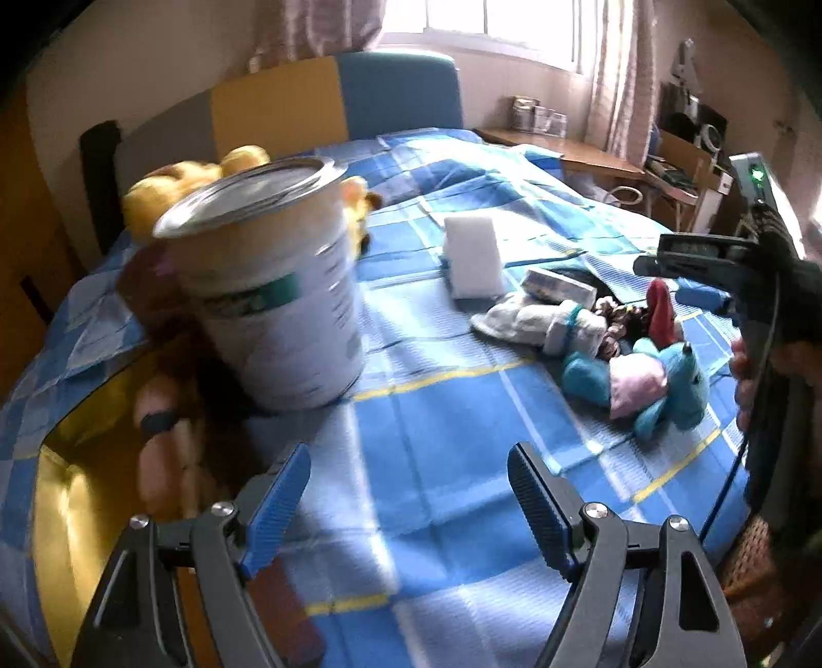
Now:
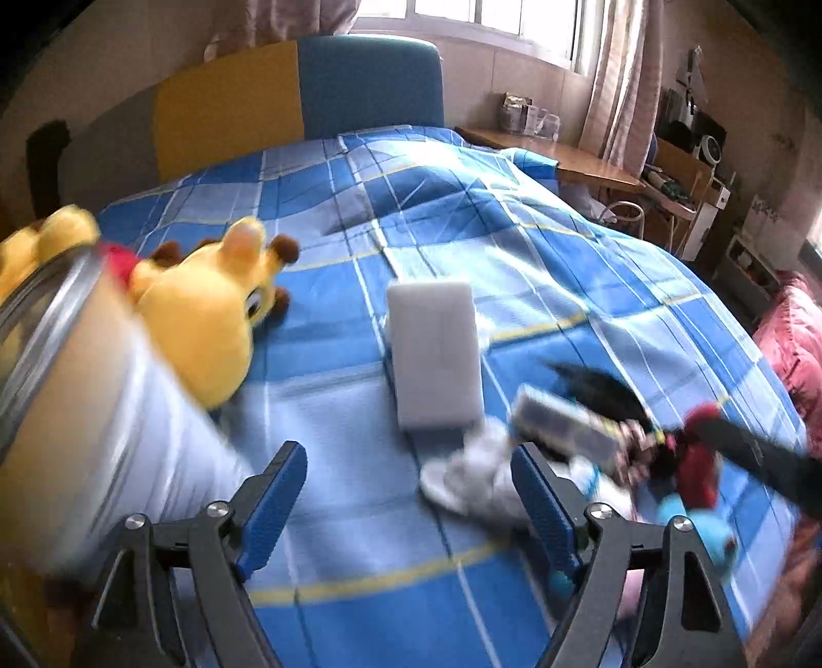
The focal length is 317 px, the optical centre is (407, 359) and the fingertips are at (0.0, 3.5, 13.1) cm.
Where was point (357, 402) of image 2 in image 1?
[427, 288]
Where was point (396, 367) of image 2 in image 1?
[451, 266]
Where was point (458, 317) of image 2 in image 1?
[486, 234]
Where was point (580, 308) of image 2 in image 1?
[573, 247]
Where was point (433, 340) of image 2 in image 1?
[473, 246]
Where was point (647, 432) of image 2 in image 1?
[619, 305]
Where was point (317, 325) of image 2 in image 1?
[393, 252]
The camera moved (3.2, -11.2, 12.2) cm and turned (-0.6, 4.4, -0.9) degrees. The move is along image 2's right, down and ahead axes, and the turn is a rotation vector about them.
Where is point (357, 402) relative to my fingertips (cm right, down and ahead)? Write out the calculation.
In image 1: (427, 288)
Lens distortion: small
With the camera's turn undone = (427, 288) rotated by (0.6, -4.4, 0.9) degrees = (404, 285)
Parallax in y = 285 - 402 = -117 px
Pixels from centre = 285 - 359 = -74 px
Depth = (focal length × move down - pixels from centre × move ahead) / parallax = (317 × (-11.2) - (-74) × 12.2) / (-117) = (-3550.4 - (-902.8)) / (-117) = -2647.6 / (-117) = 22.6 cm
Right of the camera = (x - centre x) × depth / focal length = (357 - 407) × 22.6 / 317 = -3.6 cm
Down from the camera = (y - centre y) × depth / focal length = (402 - 359) × 22.6 / 317 = 3.1 cm
From the fingertips = (right, down, depth) - fingertips = (-3.6, 3.1, 22.6) - (0.0, 3.5, 13.1) = (-3.6, -0.4, 9.5) cm
Between the fingers? no
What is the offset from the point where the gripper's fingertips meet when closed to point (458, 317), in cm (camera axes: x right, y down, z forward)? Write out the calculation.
In image 1: (486, 234)
Lens distortion: too large to triangulate
Depth by eye ≈ 20.4 cm
Right of the camera = (x - centre x) × depth / focal length = (458 - 407) × 20.4 / 317 = 3.3 cm
Down from the camera = (y - centre y) × depth / focal length = (317 - 359) × 20.4 / 317 = -2.7 cm
From the fingertips = (right, down, depth) - fingertips = (3.3, -2.7, 20.4) - (0.0, 3.5, 13.1) = (3.3, -6.2, 7.3) cm
Between the fingers? no
